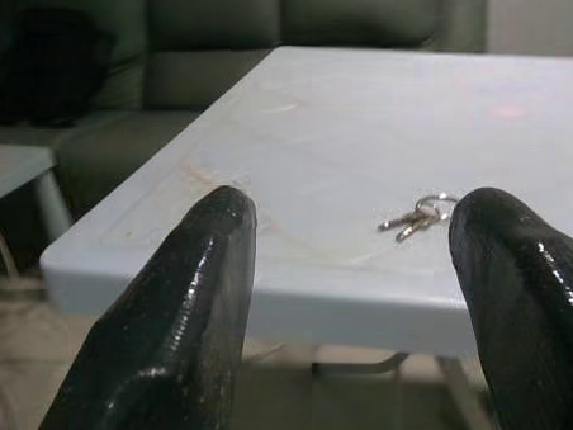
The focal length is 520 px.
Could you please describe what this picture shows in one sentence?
Two black gripper fingers point towards a white table with a small bunch of keys on it, with a dark sofa in the background.
How big is the depth gap between the spot at pixel <164, 150> and the spot at pixel <151, 316>?
45.9 centimeters
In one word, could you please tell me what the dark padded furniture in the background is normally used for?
Sitting
what depth is the spot at pixel <536, 307> at
6.6 centimeters
